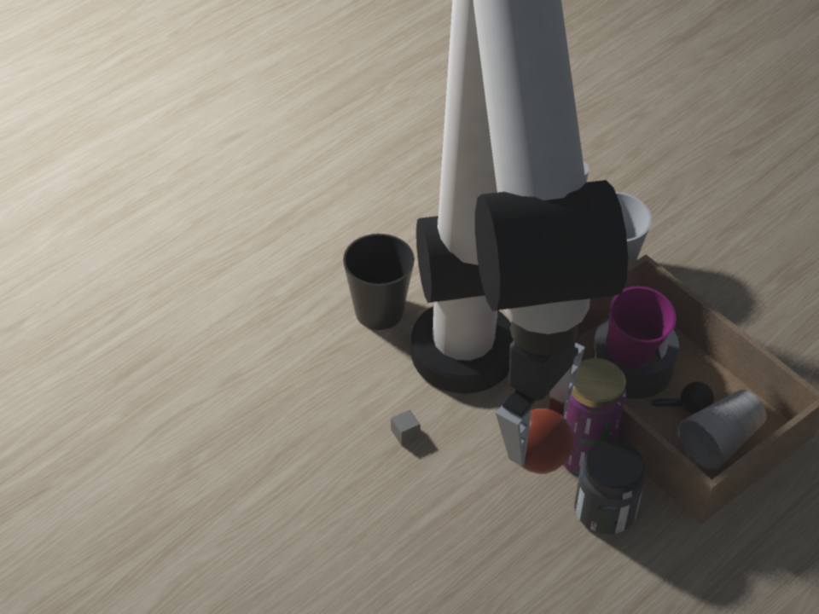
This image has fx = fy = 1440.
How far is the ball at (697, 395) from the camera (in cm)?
176.5
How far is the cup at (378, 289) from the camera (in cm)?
184.9
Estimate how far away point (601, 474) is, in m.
1.593
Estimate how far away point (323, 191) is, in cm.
202.0
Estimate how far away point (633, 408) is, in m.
1.771
